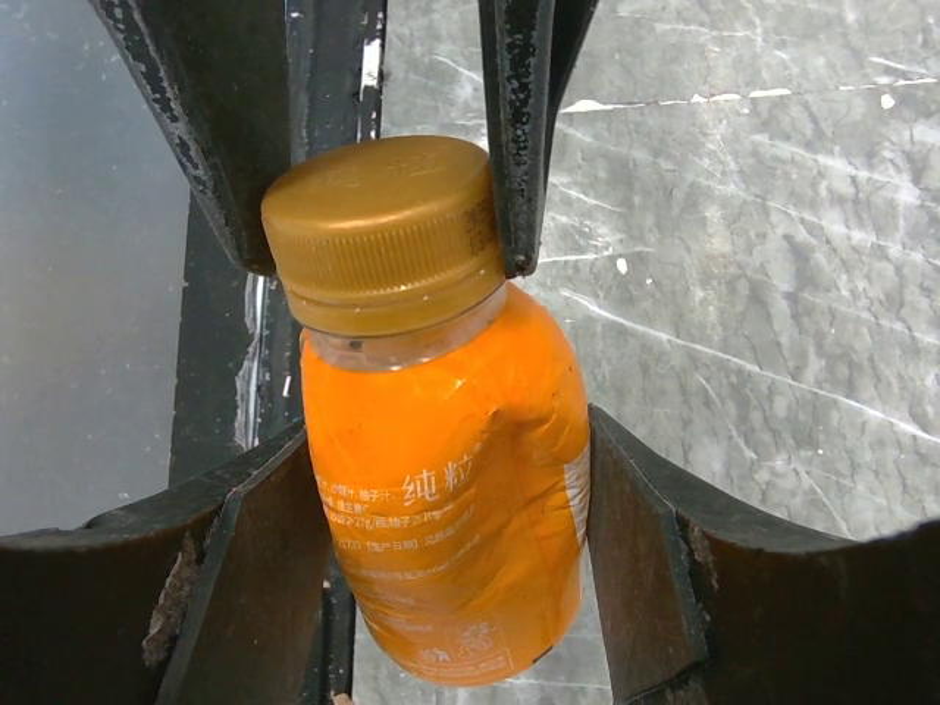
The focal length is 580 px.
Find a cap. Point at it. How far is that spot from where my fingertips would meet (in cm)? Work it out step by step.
Where the fingertips would meet: pixel (460, 421), depth: about 14.9 cm
Cap: pixel (384, 235), depth: about 8.1 cm
Ahead = object depth - fingertip depth = 8.1 - 14.9 = -6.8 cm
Right of the fingertips: about -0.8 cm
Down from the fingertips: about -3.4 cm
Distance = sqrt(ahead^2 + right^2 + down^2) = sqrt((-6.8)^2 + (-0.8)^2 + (-3.4)^2) = 7.6 cm
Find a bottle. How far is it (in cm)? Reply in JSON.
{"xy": [445, 407], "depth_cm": 9.3}
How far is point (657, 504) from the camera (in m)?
0.085
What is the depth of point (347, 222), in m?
0.080
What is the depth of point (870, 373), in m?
0.256
